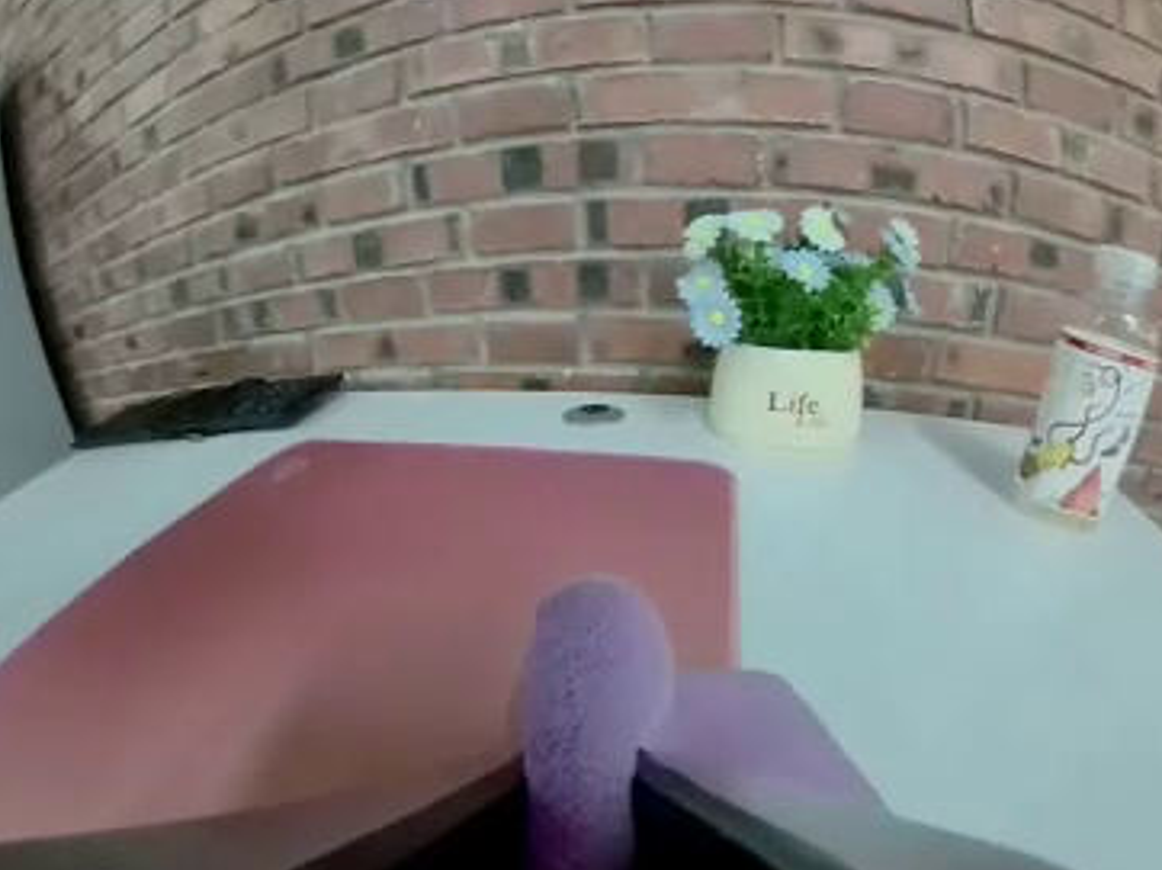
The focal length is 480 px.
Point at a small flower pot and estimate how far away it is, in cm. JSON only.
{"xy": [791, 399], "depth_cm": 33.9}
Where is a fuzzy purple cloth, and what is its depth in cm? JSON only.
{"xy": [598, 669], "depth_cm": 9.7}
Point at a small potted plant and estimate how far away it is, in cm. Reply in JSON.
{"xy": [784, 309], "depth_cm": 31.6}
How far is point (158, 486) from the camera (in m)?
0.38
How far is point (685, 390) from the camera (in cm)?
50.4
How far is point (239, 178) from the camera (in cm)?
45.6
